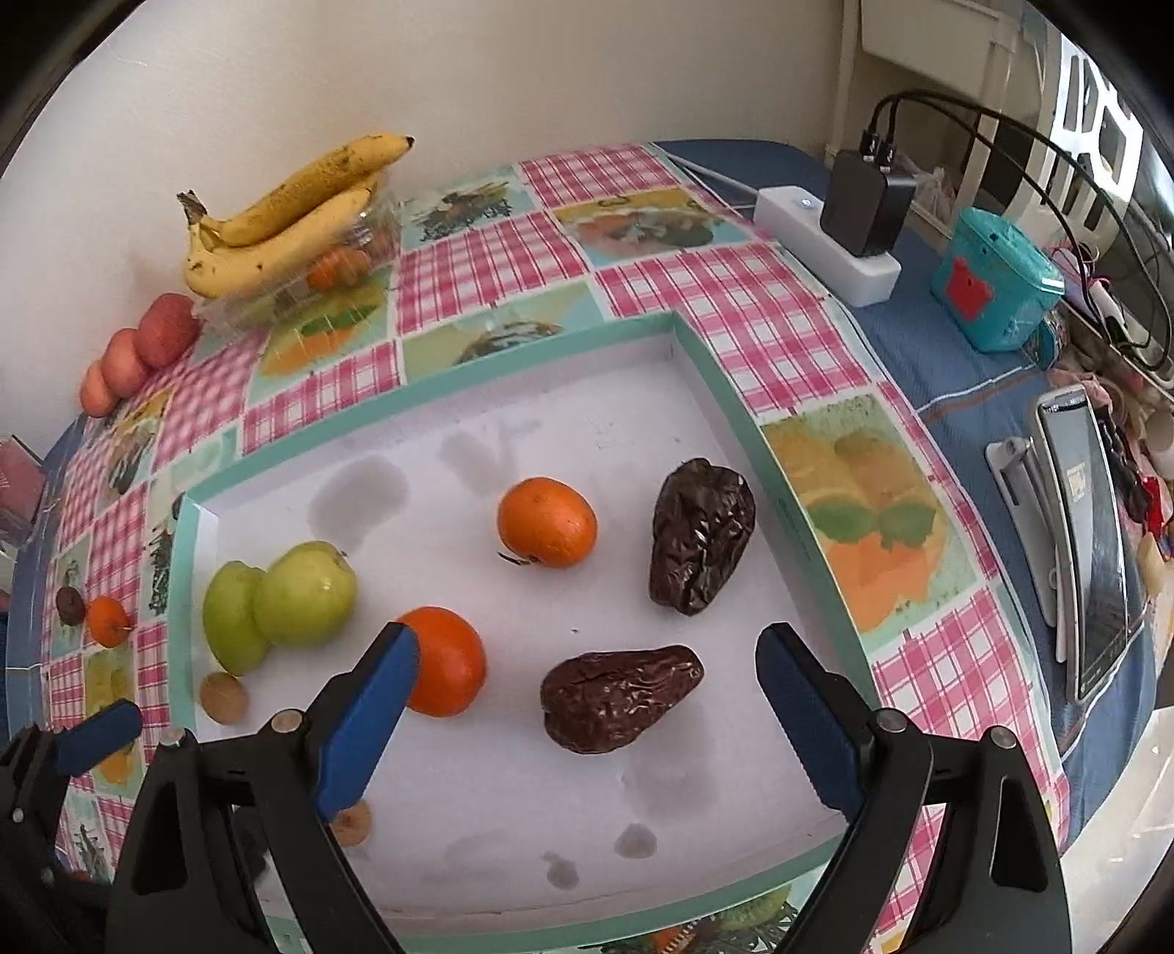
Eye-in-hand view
Would a 60 millimeters slot accommodate the orange at [548, 525] widthwise? Yes or no?
Answer: Yes
Please compute the straight-line distance between the orange at [548, 525] and the dark date at [601, 700]. I need it in mm. Reply in plain English.
Answer: Somewhere around 60 millimeters.
